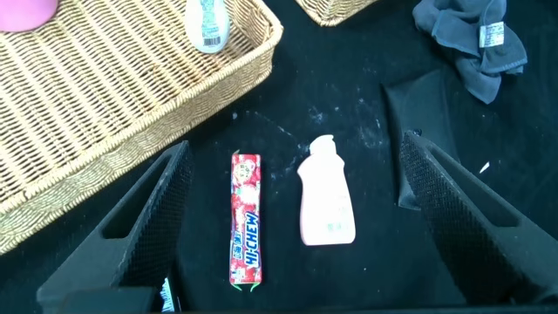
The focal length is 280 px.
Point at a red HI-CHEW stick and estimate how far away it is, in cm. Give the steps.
Position in the image: (245, 260)
Endpoints: (245, 154), (245, 283)
Span in pixels = 283 − 154 = 129 px
True span ≈ 12.5 cm
Depth = focal length × true span ÷ span in pixels = 280 × 12.5 ÷ 129 = 27.1 cm
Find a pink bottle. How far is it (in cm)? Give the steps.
Position in the image: (326, 208)
Endpoints: (321, 136), (329, 243)
Span in pixels = √((329 − 321)² + (243 − 136)²) = 107 px
True span ≈ 11.3 cm
Depth = focal length × true span ÷ span in pixels = 280 × 11.3 ÷ 107 = 29.6 cm
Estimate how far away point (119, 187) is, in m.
0.28
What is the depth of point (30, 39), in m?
0.31
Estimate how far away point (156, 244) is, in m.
0.09
